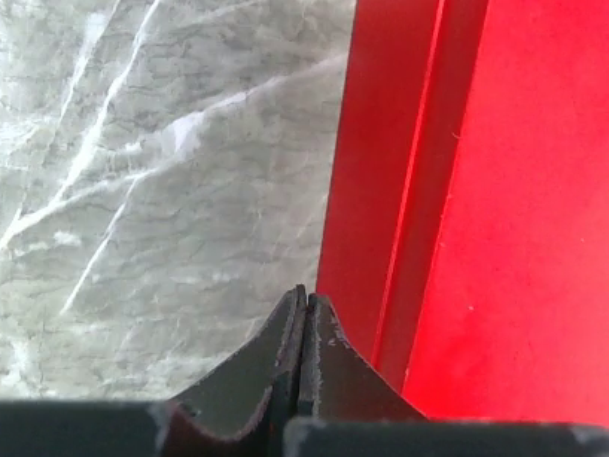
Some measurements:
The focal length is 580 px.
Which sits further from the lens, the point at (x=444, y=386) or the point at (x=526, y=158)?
the point at (x=444, y=386)
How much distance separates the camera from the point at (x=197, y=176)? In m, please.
0.218m
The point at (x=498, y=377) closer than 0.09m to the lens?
no
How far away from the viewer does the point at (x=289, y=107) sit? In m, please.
0.219m
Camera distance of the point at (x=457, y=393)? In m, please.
0.208m
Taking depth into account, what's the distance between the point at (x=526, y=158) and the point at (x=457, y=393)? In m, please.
0.089m
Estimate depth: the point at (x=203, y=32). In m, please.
0.198m
